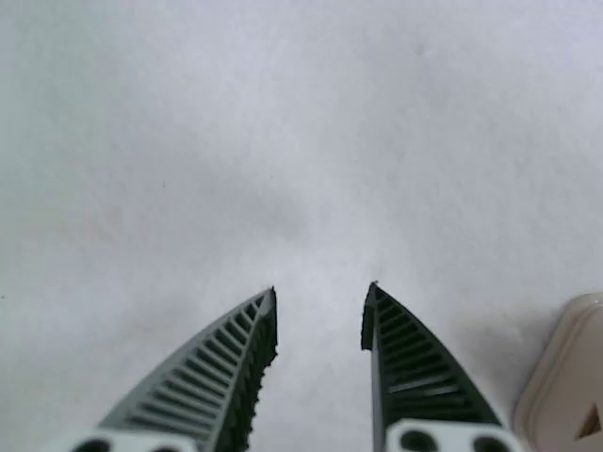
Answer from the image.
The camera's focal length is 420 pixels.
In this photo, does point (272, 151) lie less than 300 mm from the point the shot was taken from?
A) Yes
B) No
A)
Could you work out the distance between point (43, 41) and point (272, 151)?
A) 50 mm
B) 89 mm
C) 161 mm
B)
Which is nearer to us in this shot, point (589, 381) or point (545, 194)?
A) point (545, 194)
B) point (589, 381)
B)
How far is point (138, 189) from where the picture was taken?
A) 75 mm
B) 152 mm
B)
